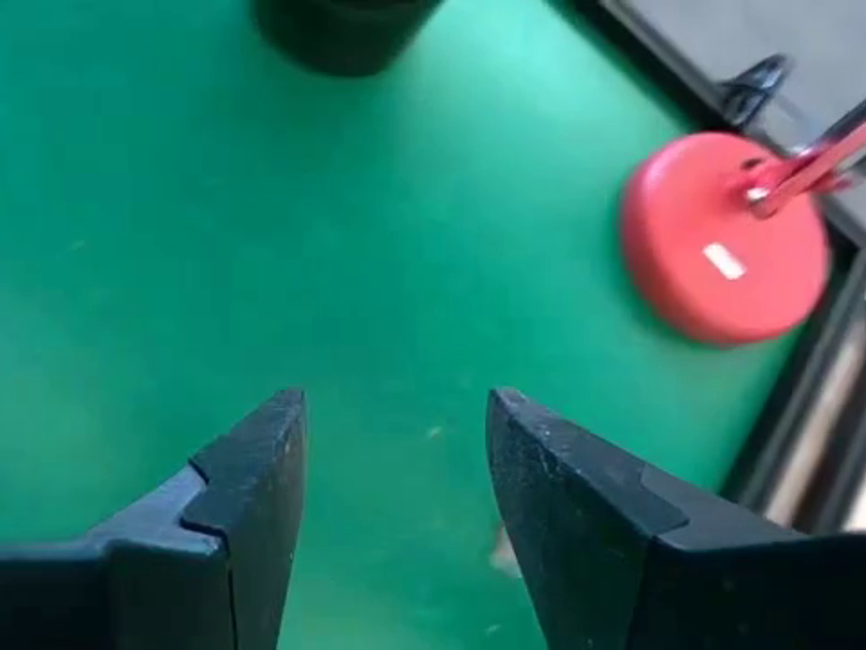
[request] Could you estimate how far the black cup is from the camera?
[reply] Approx. 32.2 centimetres.
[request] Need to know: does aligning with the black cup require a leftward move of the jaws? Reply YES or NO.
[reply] YES.
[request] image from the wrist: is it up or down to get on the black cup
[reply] Up.
